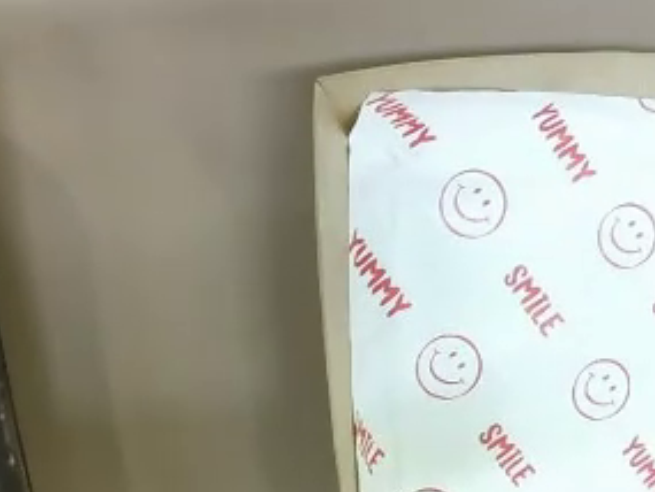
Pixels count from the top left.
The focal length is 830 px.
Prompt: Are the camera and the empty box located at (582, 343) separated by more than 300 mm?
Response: No

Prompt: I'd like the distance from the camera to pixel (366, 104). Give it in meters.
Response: 0.213 m.

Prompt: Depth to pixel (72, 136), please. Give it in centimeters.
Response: 21.0 cm.

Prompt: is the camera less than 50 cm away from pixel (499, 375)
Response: Yes

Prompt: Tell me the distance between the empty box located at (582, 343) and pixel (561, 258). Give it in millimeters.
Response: Approximately 25 mm.

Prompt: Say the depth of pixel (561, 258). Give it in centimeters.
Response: About 22.0 cm from the camera.

